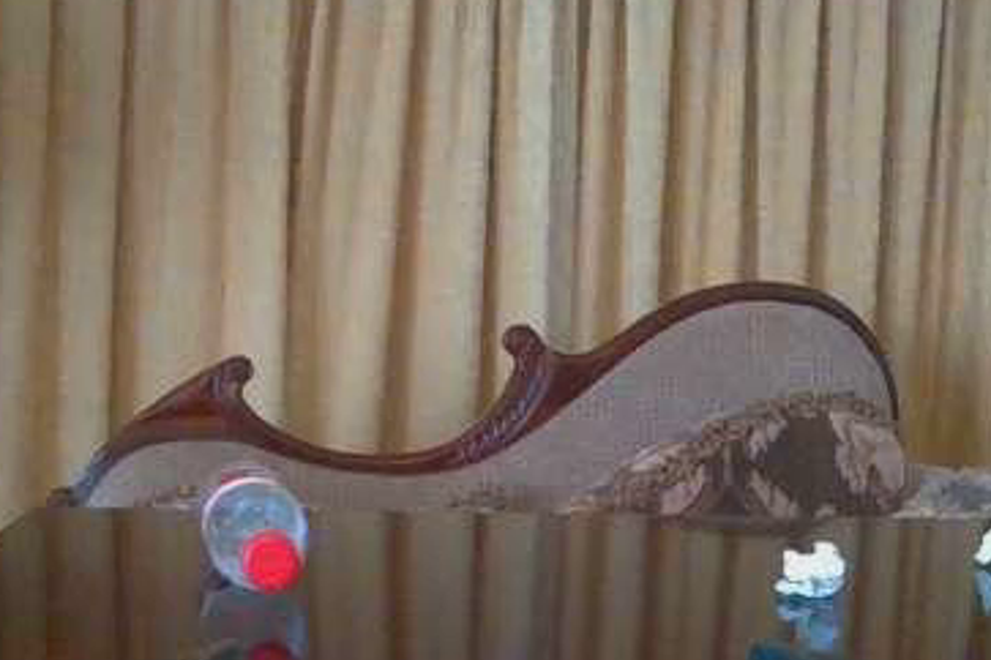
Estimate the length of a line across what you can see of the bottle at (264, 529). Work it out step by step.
Physical span ~ 6.3 cm
Edge pixels: (203, 529), (307, 529)
Span in pixels = 307 - 203 = 104 px
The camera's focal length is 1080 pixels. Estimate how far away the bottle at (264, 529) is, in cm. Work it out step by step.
Depth = focal length * physical span / span in pixels = 1080 * 6.3 / 104 = 65.4 cm
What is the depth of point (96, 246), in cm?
250.5
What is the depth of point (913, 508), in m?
1.894
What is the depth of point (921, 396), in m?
2.873
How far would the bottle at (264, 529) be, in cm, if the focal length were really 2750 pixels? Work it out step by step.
Depth = focal length * physical span / span in pixels = 2750 * 6.3 / 104 = 166.6 cm
